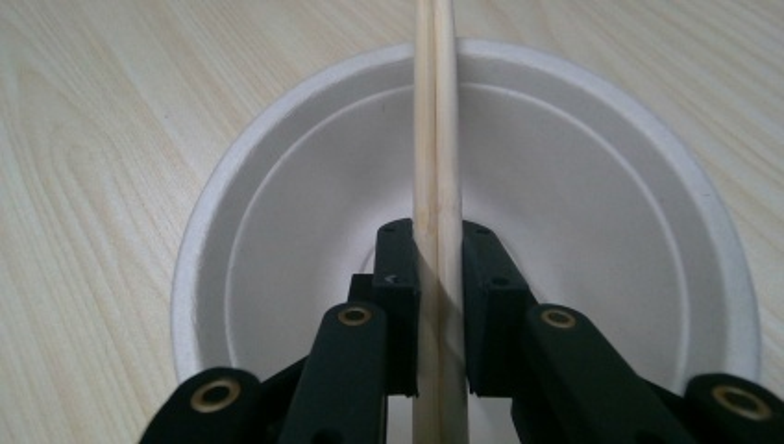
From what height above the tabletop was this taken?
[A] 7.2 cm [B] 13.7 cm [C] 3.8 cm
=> [B] 13.7 cm
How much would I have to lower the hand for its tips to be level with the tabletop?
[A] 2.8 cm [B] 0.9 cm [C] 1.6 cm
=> [A] 2.8 cm
